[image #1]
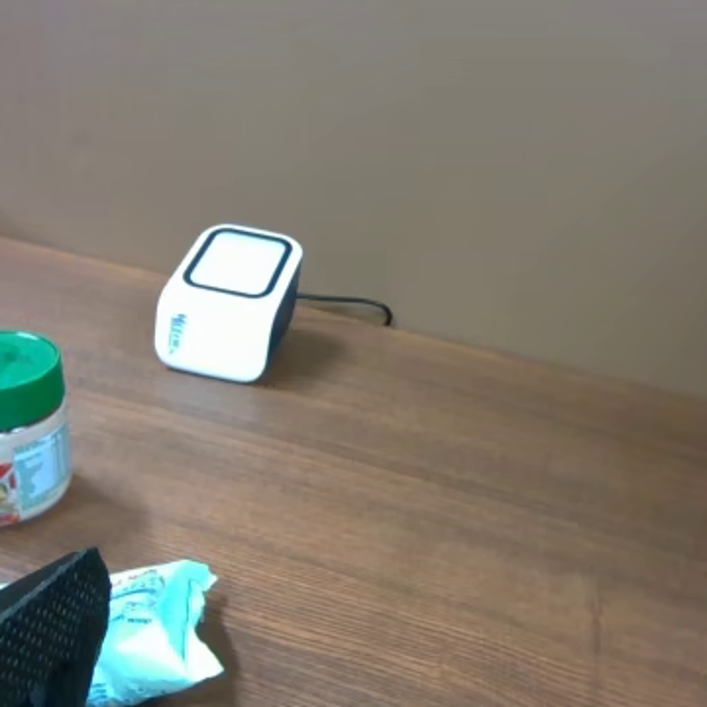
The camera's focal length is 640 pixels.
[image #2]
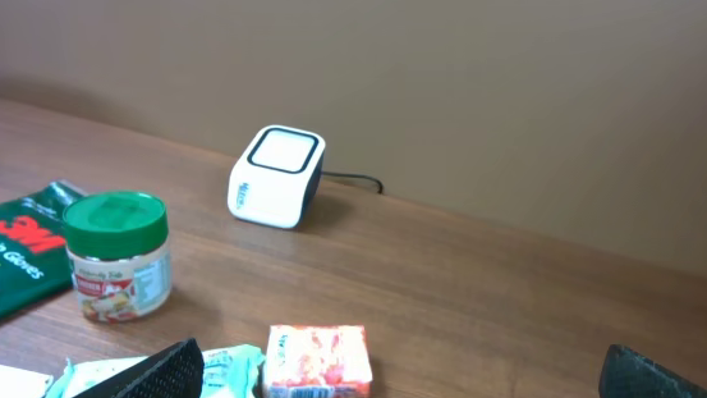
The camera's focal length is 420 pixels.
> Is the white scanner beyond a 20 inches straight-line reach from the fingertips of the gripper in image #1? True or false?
false
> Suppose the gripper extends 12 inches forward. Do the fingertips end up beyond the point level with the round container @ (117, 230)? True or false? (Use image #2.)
true
